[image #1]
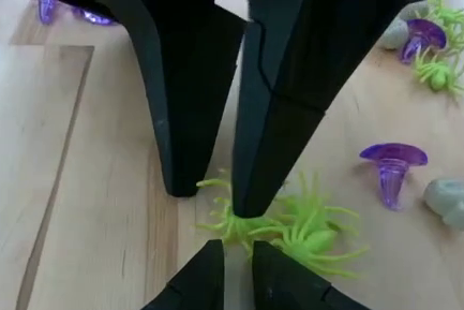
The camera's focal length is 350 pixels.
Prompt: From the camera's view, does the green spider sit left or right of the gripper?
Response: right

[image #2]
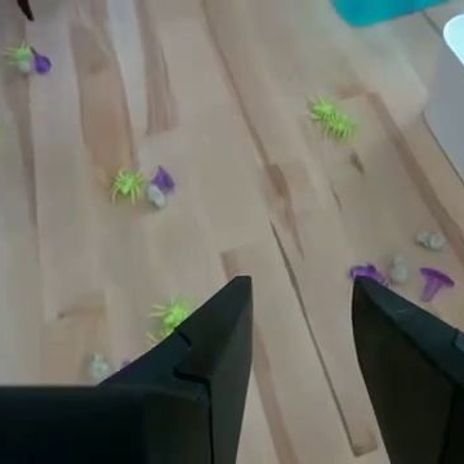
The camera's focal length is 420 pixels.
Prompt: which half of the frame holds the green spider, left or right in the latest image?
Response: left

